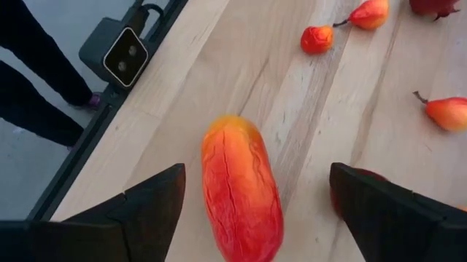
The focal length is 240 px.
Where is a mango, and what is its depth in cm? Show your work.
Location: (241, 190)
Opposite edges: (203, 198), (275, 182)
Apparent size = √((275 - 203)² + (198 - 182)²) = 74 px
Actual size ≈ 5.2 cm
Distance from the camera = focal length · actual size / apparent size = 240 · 5.2 / 74 = 16.9 cm
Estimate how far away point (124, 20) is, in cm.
21.9
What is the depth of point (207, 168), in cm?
17.2
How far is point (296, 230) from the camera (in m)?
0.201
